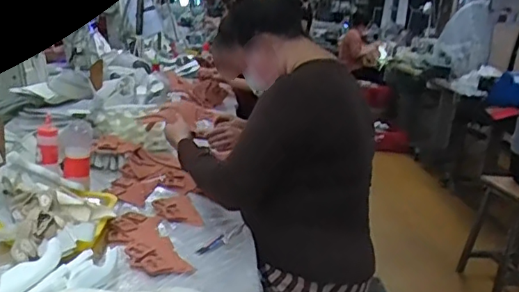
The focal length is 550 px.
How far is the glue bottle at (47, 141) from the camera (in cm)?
130.3
